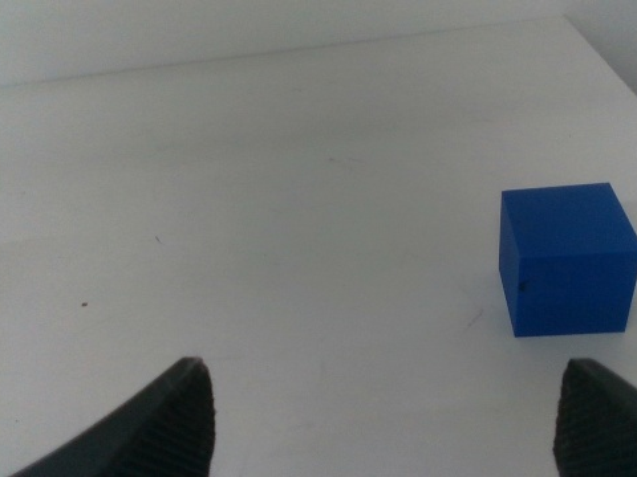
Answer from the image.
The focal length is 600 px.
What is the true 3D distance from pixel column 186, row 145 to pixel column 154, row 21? 0.191 m
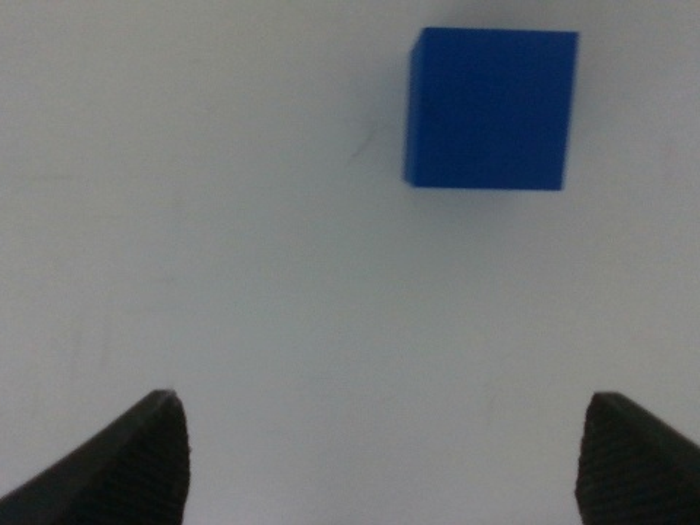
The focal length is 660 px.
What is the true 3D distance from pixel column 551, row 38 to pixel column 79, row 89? 0.181 m
